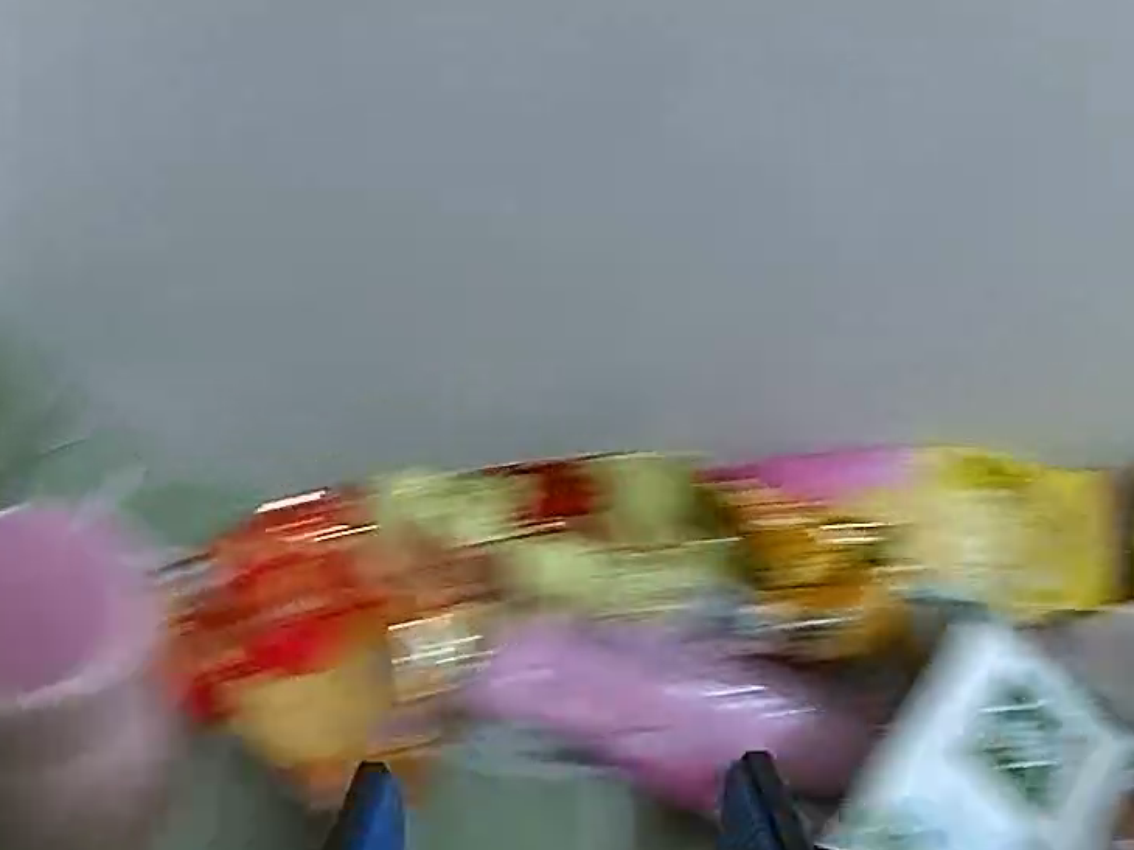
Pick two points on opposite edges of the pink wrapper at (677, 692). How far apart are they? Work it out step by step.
Real size ≈ 4.1 cm
Edge pixels: (642, 789), (698, 638)
Apparent size = √((698 - 642)² + (789 - 638)²) = 161 px
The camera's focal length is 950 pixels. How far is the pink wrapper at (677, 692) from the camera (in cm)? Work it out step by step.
Depth = focal length · real size / apparent size = 950 · 4.1 / 161 = 24.2 cm
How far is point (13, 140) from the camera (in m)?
0.201
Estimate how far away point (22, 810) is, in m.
0.169
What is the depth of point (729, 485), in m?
0.255
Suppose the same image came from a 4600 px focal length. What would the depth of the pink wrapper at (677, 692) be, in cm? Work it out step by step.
Depth = focal length · real size / apparent size = 4600 · 4.1 / 161 = 117.1 cm
